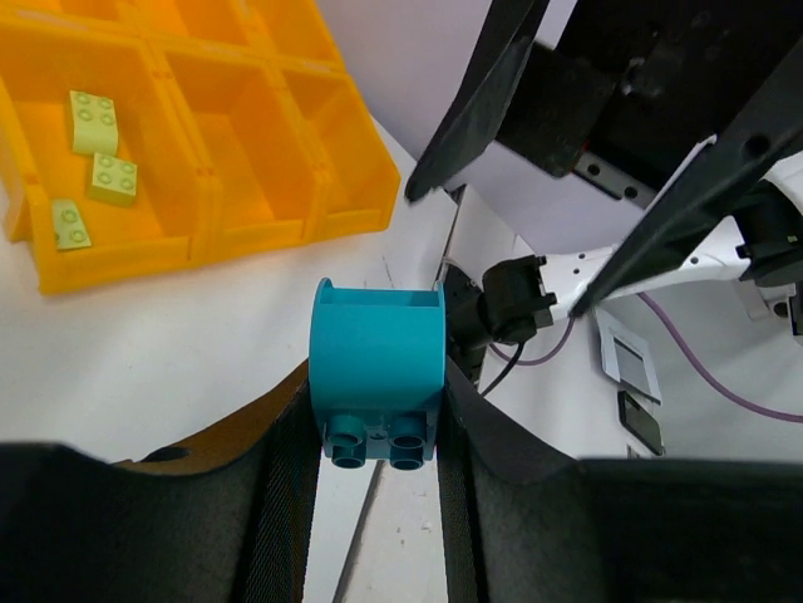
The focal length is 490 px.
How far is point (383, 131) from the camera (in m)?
0.73
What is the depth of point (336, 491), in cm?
44.6
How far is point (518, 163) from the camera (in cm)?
76.5
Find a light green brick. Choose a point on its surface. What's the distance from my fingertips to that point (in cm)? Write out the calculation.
Where the fingertips would meet: pixel (380, 363), depth ≈ 14.9 cm
Light green brick: pixel (93, 119), depth ≈ 39.4 cm
Ahead = object depth - fingertip depth = 39.4 - 14.9 = 24.5 cm
Right of the fingertips ≈ -24.3 cm
Down from the fingertips ≈ -16.7 cm
Straight-line distance = √(ahead² + right² + down²) = √(24.5² + (-24.3)² + (-16.7)²) = 38.3 cm
